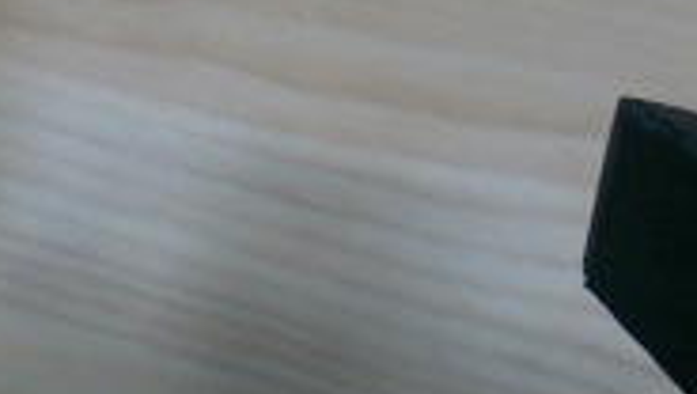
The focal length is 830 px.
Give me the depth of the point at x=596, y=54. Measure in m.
Depth: 0.209 m.
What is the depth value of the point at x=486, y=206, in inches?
Maybe 7.3 in.
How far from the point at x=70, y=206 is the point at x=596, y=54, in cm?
Roughly 12.8 cm in a straight line.
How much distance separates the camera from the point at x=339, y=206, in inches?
It's 7.1 in away.
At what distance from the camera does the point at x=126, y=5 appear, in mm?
Approximately 195 mm.
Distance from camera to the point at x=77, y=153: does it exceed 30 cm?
No.
